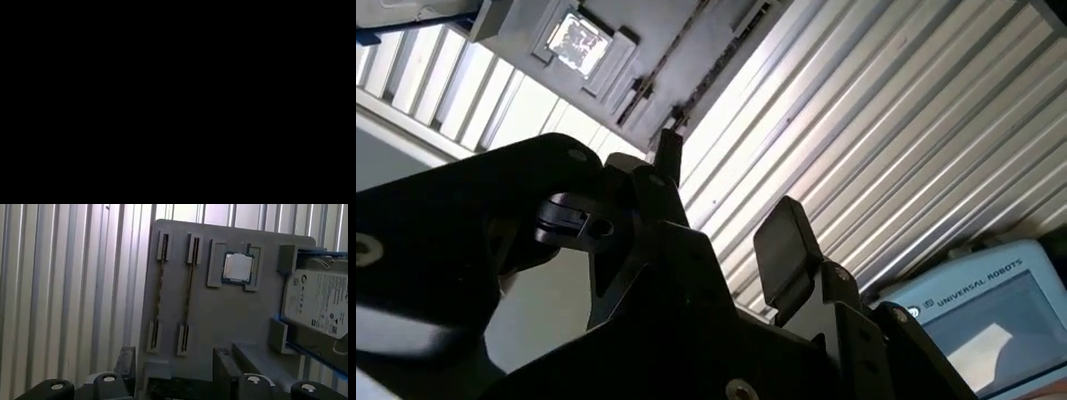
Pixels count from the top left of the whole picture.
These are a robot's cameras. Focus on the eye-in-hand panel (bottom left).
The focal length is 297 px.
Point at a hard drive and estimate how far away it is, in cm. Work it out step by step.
Pixel: (328, 306)
Opposite edges: (335, 369), (339, 256)
Size in the image = √((339 - 335)² + (369 - 256)²) = 113 px
Actual size ≈ 10.2 cm
Depth = focal length × actual size / size in the image = 297 × 10.2 / 113 = 26.8 cm
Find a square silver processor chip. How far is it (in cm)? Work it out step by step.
Pixel: (236, 267)
Opposite edges: (235, 282), (240, 253)
Size in the image = √((240 - 235)² + (282 - 253)²) = 29 px
Actual size ≈ 3.5 cm
Depth = focal length × actual size / size in the image = 297 × 3.5 / 29 = 35.8 cm
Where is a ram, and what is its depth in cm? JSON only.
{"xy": [189, 297], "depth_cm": 36.2}
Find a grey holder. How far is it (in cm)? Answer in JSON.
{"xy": [242, 326], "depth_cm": 37.0}
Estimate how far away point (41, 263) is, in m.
0.369
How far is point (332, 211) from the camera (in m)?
0.375
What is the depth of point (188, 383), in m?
0.337
